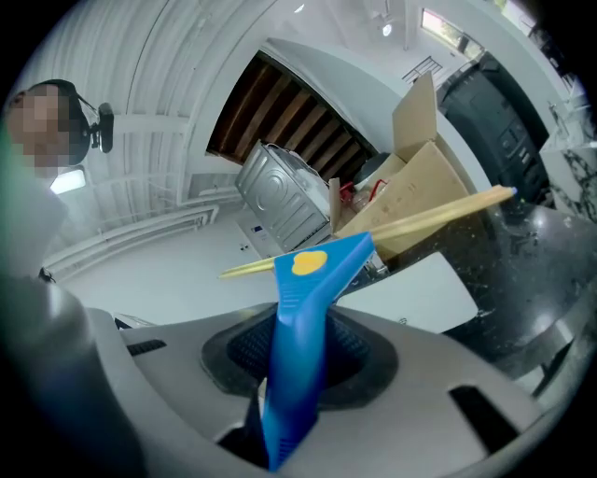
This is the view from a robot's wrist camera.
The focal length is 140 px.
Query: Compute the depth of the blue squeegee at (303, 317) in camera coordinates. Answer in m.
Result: 0.086 m
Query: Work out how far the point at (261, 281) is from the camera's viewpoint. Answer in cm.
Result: 244.2 cm
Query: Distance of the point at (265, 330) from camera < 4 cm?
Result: No
